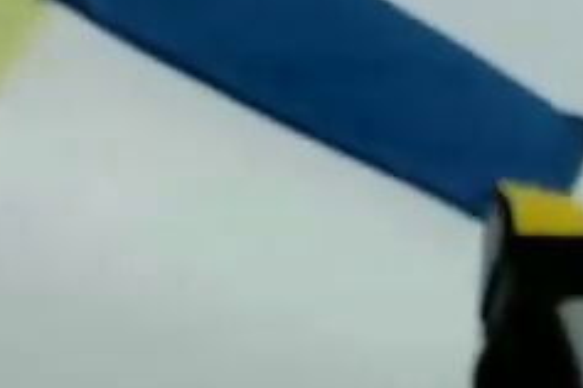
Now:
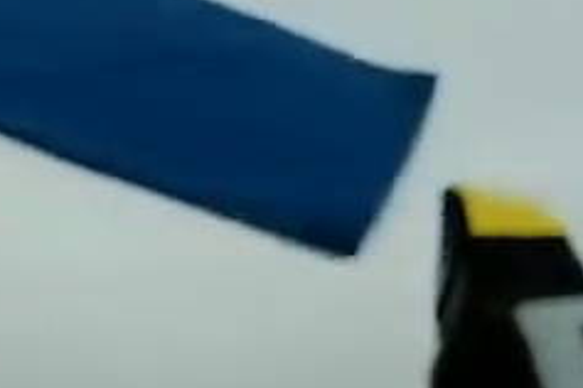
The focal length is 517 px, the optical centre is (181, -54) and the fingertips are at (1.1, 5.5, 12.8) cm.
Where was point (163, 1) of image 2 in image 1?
[390, 18]
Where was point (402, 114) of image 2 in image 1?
[568, 150]
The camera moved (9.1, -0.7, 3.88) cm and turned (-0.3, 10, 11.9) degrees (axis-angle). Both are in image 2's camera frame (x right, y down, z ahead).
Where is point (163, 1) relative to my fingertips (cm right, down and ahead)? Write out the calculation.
Match in image 1: (390, 18)
Lens distortion: too large to triangulate
Estimated depth ~ 26.5 cm
Right of the camera = (x - centre x) * depth / focal length = (163 - 181) * 26.5 / 517 = -0.9 cm
Down from the camera = (y - centre y) * depth / focal length = (1 - (-54)) * 26.5 / 517 = 2.8 cm
Offset = (right, down, depth) - fingertips = (-0.9, 2.8, 26.5) - (1.1, 5.5, 12.8) = (-2.0, -2.7, 13.7) cm
Is that point where the fingertips would close? no
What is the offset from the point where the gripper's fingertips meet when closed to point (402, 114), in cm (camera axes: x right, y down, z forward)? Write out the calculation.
Match in image 1: (568, 150)
Lens distortion: too large to triangulate
Estimated depth ~ 19.5 cm
Right of the camera ~ 9.3 cm
Down from the camera ~ 7.1 cm
Offset = (right, down, depth) - fingertips = (9.3, 7.1, 19.5) - (1.1, 5.5, 12.8) = (8.2, 1.6, 6.7) cm
Is that point where the fingertips would close? no
